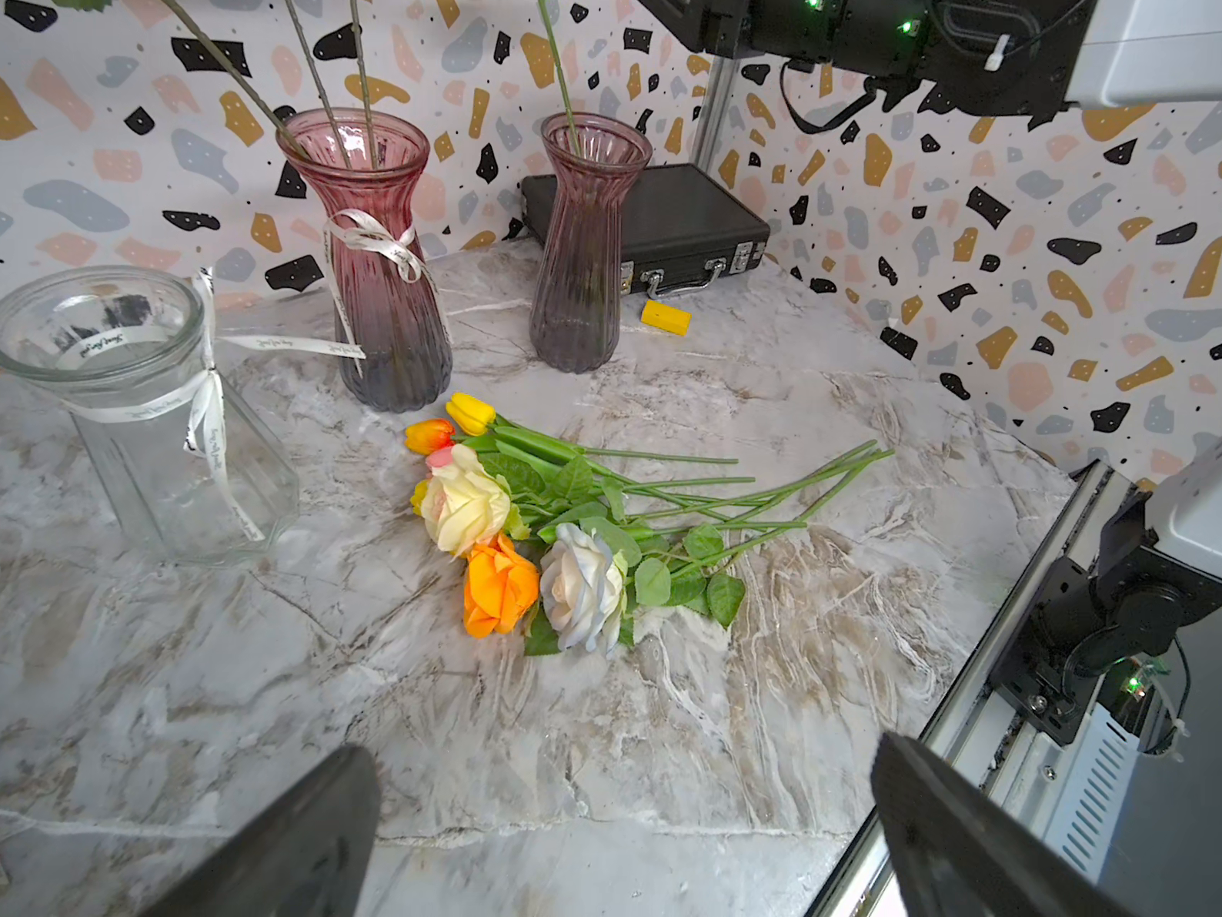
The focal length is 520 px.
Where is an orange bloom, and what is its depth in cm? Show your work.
Pixel: (499, 572)
Endpoints: (465, 585), (538, 587)
Span in the image = sqrt((538 - 465)^2 + (587 - 585)^2) = 73 px
True span ≈ 5.1 cm
Depth = focal length * true span / span in the image = 520 * 5.1 / 73 = 36.3 cm
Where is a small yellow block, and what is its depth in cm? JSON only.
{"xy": [668, 318], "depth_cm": 64.8}
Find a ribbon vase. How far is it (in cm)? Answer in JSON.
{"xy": [381, 283], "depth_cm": 39.8}
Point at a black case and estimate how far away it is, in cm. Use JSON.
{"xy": [683, 225], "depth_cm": 68.7}
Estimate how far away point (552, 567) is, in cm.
37.7
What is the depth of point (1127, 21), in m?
0.254
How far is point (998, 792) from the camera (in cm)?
40.1
